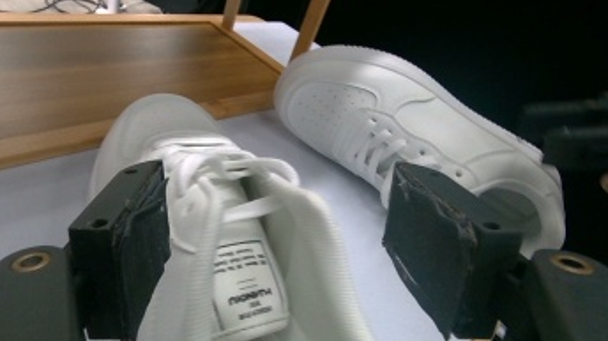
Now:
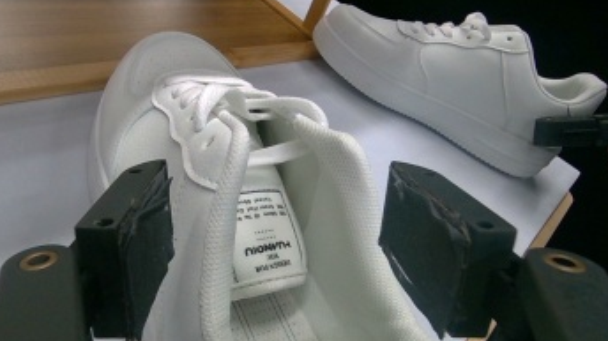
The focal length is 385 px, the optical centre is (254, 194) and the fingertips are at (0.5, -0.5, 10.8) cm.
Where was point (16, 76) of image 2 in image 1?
[18, 141]
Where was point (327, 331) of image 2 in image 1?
out of view
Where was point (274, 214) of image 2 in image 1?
[256, 264]
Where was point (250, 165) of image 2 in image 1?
[230, 220]
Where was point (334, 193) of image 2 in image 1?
[306, 244]
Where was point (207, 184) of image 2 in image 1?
[188, 247]
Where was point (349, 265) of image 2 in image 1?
[323, 310]
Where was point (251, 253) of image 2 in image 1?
[235, 302]
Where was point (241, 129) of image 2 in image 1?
[218, 192]
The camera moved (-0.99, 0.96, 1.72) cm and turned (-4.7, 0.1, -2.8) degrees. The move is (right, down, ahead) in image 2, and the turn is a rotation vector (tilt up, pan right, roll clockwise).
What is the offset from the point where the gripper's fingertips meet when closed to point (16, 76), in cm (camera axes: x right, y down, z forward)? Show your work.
In image 1: (18, 141)
Lens distortion: small
With the camera's turn undone = (18, 141) rotated by (4.7, -0.1, 2.8) degrees = (17, 97)
Disparity in y = 97 - 76 = 21 px
Pixels from centre = 97 - 194 = -97 px
Depth = (focal length * move down - pixels from centre * move ahead) / disparity = (385 * 0.96 - (-97) * 1.72) / 21 = (369.6 - (-166.84)) / 21 = 536.44 / 21 = 25.5 cm
Right of the camera: about -15.9 cm
Down from the camera: about -7.9 cm
From the fingertips = (right, down, depth) - fingertips = (-15.9, -7.9, 25.5) - (0.5, -0.5, 10.8) = (-16.4, -7.4, 14.7) cm
Between the fingers? no
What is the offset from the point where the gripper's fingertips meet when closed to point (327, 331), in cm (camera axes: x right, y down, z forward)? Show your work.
In image 1: out of view, so can't triangulate
Depth: about 17.1 cm
Right of the camera = (x - centre x) * depth / focal length = (327 - 254) * 17.1 / 385 = 3.2 cm
Down from the camera = (y - centre y) * depth / focal length = (331 - 194) * 17.1 / 385 = 6.1 cm
From the fingertips = (right, down, depth) - fingertips = (3.2, 6.1, 17.1) - (0.5, -0.5, 10.8) = (2.7, 6.6, 6.3) cm
Between the fingers? no
